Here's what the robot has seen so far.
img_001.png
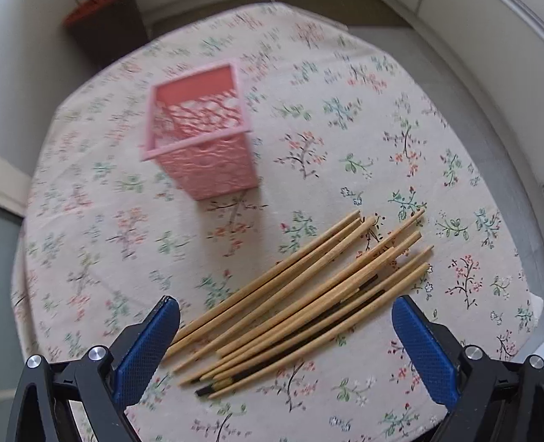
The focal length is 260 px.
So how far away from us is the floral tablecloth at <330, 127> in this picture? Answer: about 26.9 centimeters
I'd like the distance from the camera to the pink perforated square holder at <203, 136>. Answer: about 15.7 centimeters
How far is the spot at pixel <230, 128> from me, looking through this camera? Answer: about 15.7 centimeters
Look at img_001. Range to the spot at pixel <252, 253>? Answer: about 23.3 centimeters
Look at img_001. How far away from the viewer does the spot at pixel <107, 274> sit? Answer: about 23.4 centimeters
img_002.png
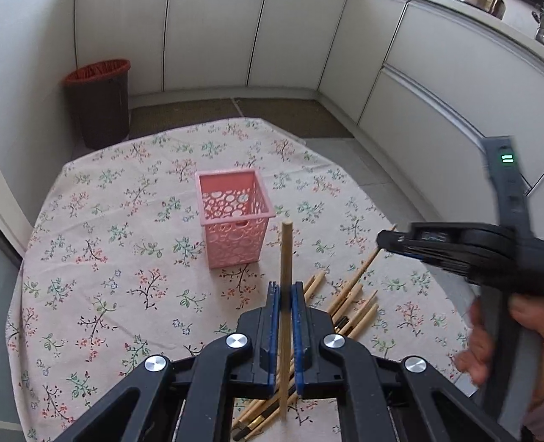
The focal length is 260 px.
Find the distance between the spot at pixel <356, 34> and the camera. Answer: about 92.2 centimeters
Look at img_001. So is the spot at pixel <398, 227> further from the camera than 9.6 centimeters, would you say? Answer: yes
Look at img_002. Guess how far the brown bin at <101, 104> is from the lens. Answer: about 69.8 centimeters
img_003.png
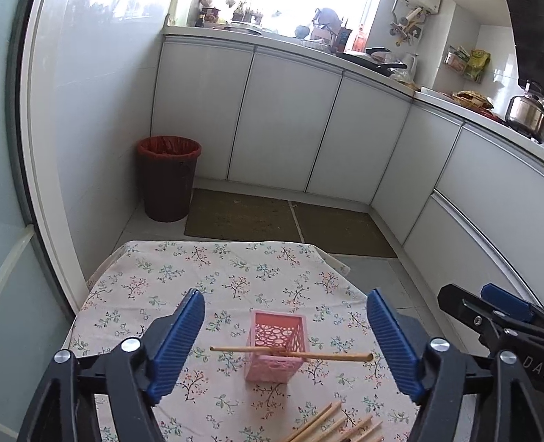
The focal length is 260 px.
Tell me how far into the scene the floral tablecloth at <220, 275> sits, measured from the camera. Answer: about 51.0 centimeters
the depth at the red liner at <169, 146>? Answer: about 104.1 centimeters
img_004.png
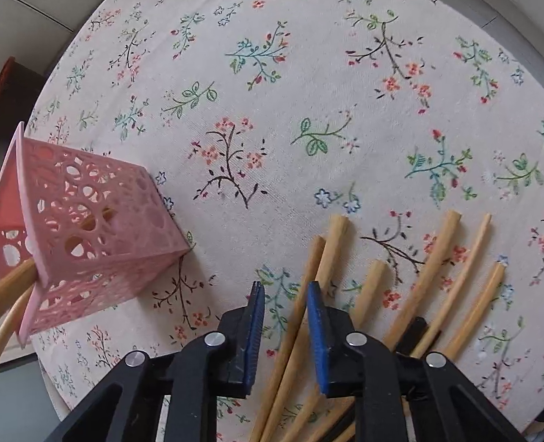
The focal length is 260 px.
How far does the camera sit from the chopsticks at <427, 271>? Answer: about 11.4 centimeters
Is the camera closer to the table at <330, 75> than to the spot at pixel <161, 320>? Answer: yes
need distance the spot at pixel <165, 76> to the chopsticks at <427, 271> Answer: about 21.6 centimeters
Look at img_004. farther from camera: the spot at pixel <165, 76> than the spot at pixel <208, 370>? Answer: yes
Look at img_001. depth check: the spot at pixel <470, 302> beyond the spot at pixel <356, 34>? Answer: no
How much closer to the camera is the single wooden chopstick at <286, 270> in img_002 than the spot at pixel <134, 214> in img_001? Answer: 12.2 centimeters
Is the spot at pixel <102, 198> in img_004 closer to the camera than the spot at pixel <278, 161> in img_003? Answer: yes
